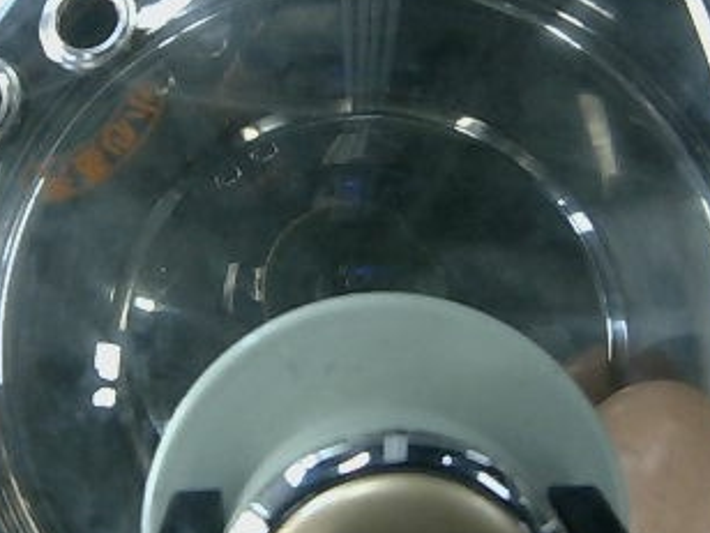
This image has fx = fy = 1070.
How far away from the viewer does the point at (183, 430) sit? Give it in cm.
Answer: Around 15.9 cm.
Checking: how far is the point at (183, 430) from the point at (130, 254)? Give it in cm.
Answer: Around 9.6 cm.
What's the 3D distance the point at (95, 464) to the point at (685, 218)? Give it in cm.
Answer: Around 14.7 cm.
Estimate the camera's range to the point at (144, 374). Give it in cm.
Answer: Around 25.2 cm.
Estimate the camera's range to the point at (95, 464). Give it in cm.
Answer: Around 24.9 cm.
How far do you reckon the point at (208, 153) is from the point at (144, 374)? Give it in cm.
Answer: Around 5.4 cm.
